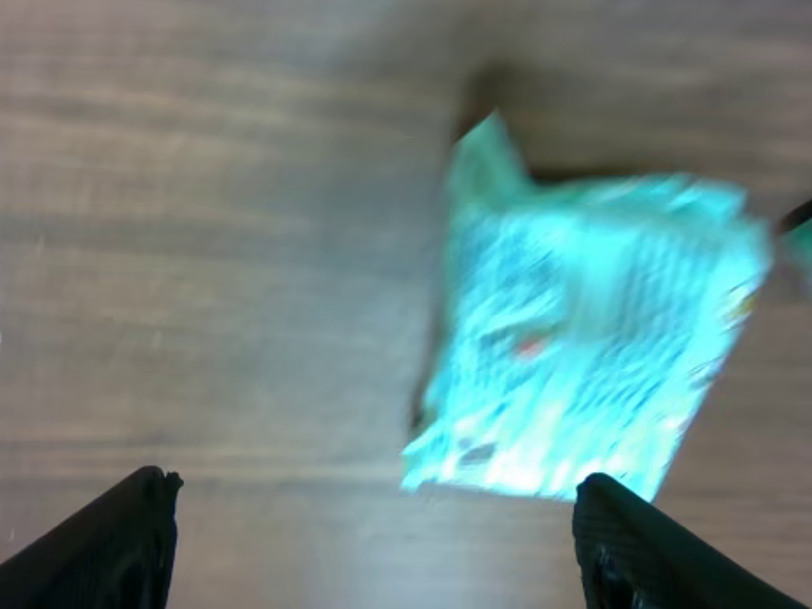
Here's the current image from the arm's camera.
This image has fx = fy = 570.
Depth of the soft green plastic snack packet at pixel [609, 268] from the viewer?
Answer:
Approx. 12.7 centimetres.
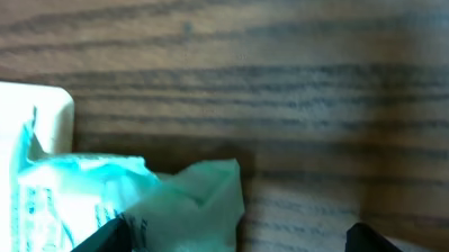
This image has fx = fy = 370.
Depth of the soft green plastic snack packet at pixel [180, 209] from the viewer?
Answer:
Approx. 8.9 centimetres.
